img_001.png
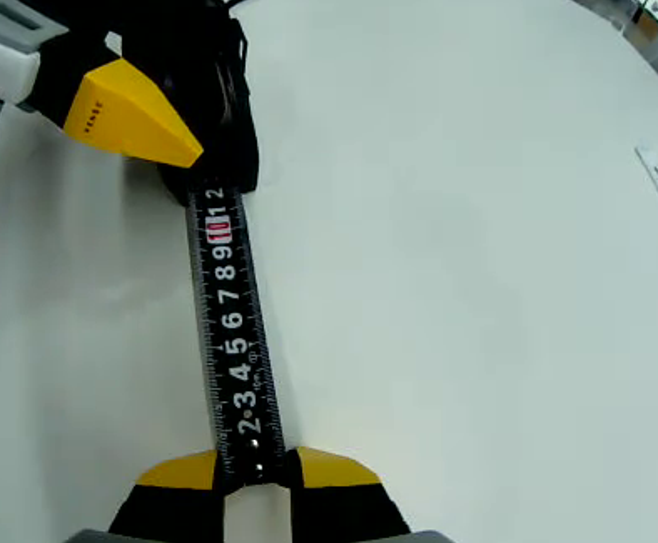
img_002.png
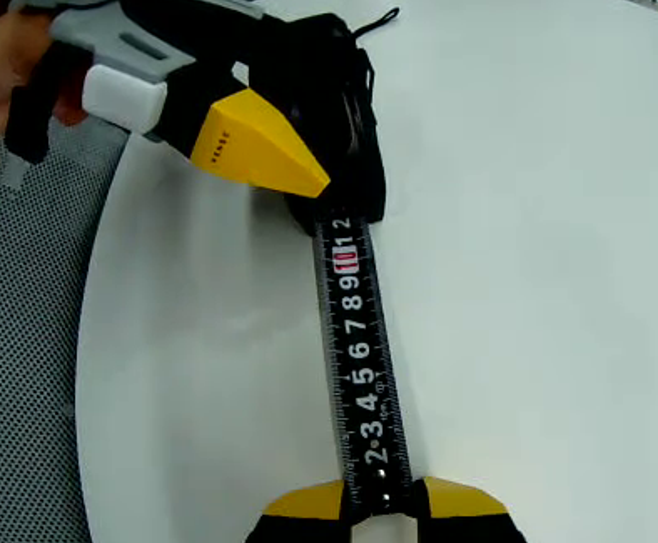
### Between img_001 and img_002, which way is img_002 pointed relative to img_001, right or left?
left

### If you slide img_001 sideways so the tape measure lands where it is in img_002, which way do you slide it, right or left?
right

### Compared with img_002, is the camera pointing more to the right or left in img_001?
right

